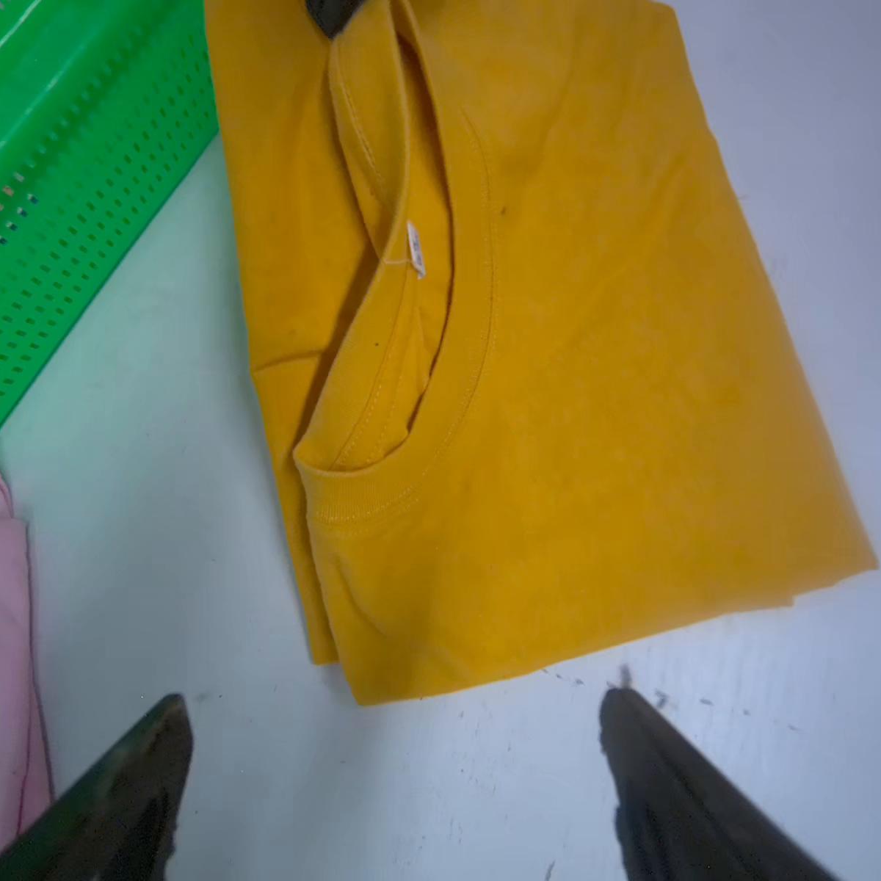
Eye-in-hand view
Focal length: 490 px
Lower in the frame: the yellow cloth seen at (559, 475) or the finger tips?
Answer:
The finger tips
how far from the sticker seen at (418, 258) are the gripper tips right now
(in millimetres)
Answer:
131 mm
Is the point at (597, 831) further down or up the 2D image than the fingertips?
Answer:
Down
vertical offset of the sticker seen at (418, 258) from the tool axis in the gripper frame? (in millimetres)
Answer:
Up 62 mm
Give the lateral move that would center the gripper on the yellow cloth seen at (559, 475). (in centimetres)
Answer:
Right 6.3 cm
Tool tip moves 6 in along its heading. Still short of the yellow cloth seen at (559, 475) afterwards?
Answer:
No
